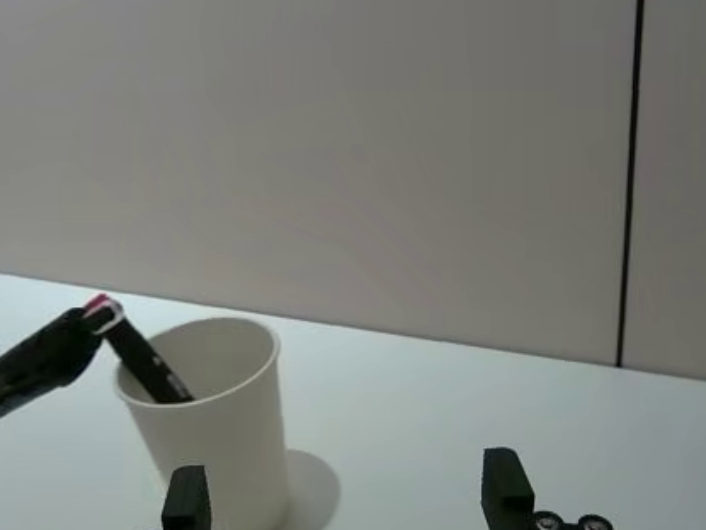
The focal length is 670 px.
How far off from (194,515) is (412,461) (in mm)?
309

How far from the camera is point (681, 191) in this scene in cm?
42.7

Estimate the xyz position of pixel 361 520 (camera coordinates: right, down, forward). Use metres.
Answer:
(0.005, 0.153, 0.396)

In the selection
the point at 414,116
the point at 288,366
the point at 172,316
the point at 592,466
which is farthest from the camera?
the point at 172,316

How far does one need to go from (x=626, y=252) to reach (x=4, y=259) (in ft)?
2.286

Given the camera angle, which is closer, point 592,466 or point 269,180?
point 592,466

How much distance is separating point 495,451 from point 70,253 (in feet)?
2.210

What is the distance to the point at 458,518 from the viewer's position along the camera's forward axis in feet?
1.281

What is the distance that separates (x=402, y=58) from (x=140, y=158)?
11.28 inches

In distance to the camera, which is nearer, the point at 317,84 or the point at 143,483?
the point at 143,483

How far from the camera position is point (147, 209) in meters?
0.655

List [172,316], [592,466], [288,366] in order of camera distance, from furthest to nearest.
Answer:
[172,316], [288,366], [592,466]

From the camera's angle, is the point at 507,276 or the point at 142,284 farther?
the point at 142,284

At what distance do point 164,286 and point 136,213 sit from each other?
0.081 meters

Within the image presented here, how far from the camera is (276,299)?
628mm

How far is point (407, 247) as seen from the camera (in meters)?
0.538

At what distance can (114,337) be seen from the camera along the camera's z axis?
1.159 feet

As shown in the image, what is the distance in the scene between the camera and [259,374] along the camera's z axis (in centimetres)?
33.5

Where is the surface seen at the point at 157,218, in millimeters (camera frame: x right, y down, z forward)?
(-193, -46, 654)

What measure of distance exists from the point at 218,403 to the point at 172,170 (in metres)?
0.349

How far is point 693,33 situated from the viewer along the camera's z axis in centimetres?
38.7

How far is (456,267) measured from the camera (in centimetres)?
52.6

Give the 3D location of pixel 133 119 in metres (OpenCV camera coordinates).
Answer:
(-0.202, -0.134, 0.611)
